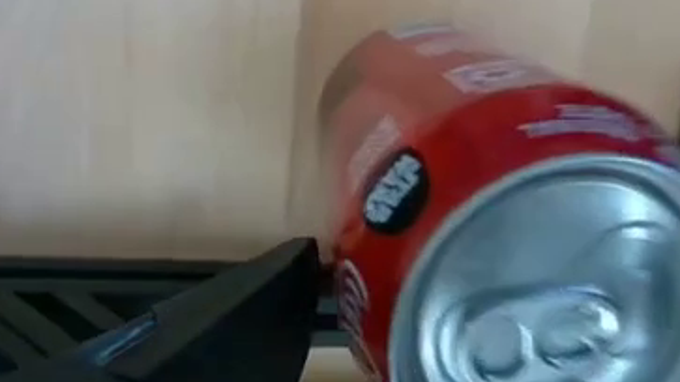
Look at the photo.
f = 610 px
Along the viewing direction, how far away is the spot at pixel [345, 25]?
Roughly 18.9 centimetres

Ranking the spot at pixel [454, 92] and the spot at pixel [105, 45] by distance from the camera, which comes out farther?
The spot at pixel [105, 45]

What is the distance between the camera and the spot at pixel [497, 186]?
Roughly 7.8 centimetres

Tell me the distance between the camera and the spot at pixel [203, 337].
Roughly 7.4 centimetres

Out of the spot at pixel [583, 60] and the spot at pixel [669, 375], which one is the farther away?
The spot at pixel [583, 60]

